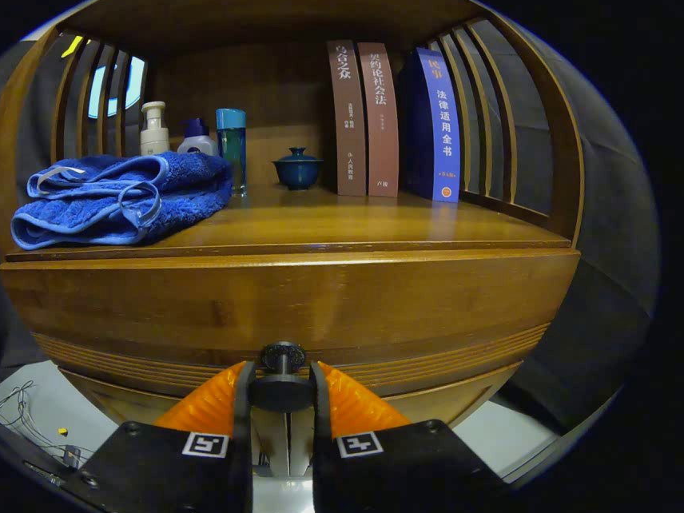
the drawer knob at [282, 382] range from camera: 4.0 inches.
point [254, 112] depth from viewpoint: 16.0 inches.
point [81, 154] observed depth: 7.2 inches.
